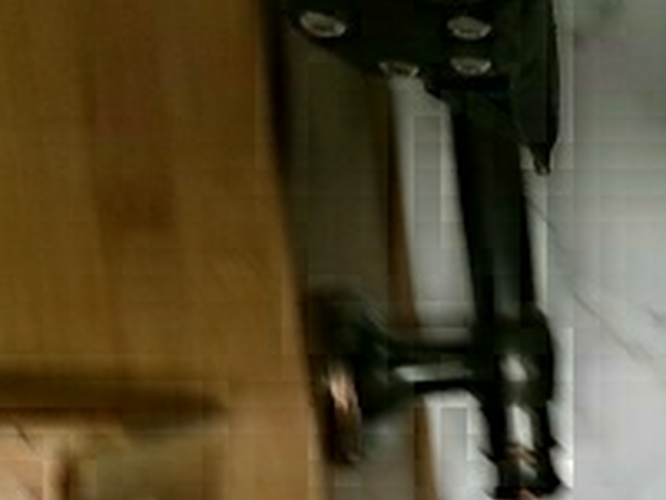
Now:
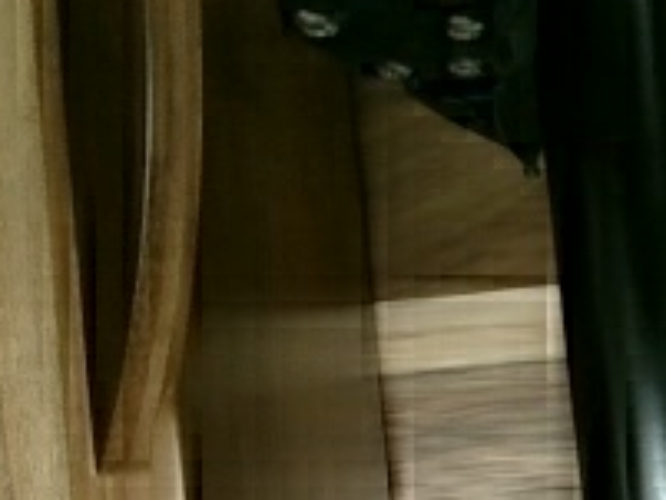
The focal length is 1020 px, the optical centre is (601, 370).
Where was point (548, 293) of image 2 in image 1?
out of view
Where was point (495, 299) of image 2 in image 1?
out of view
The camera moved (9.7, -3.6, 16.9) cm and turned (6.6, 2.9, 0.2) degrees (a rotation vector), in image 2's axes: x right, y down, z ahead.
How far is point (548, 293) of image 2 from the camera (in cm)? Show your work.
Match in image 1: out of view, so can't triangulate
Depth ≈ 20.5 cm
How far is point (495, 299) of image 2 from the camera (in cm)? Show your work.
Match in image 1: out of view, so can't triangulate
Depth ≈ 20.5 cm
